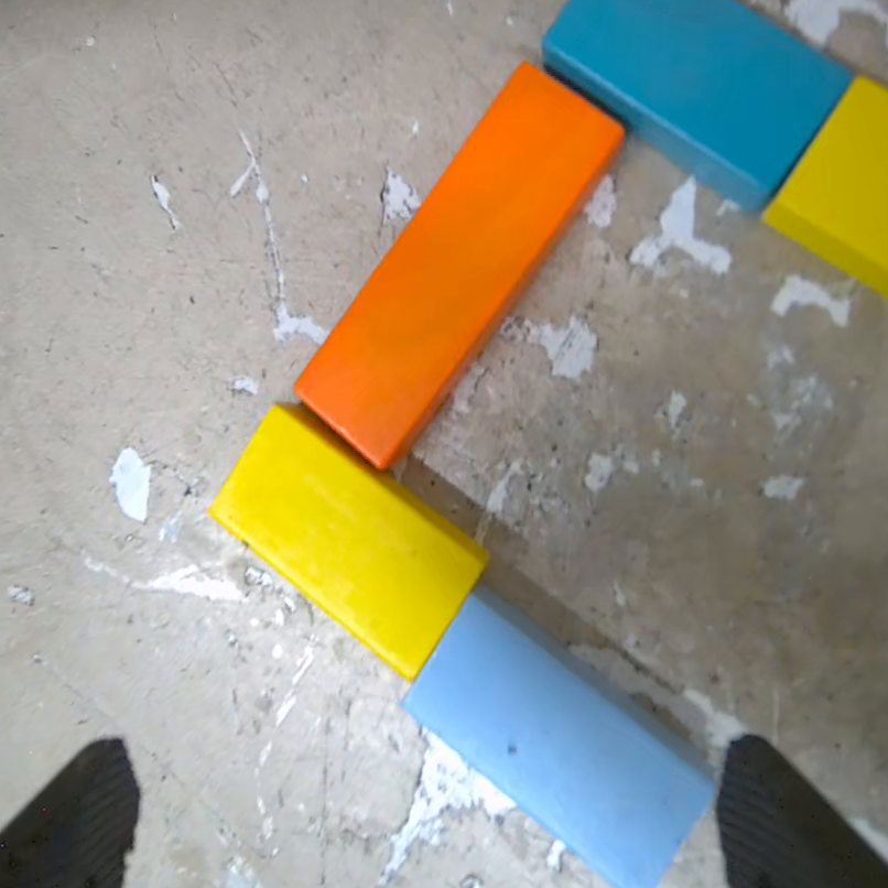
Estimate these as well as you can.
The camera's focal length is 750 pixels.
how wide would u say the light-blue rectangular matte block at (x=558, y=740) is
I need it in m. 0.031
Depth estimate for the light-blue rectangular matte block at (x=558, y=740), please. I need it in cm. 15.6
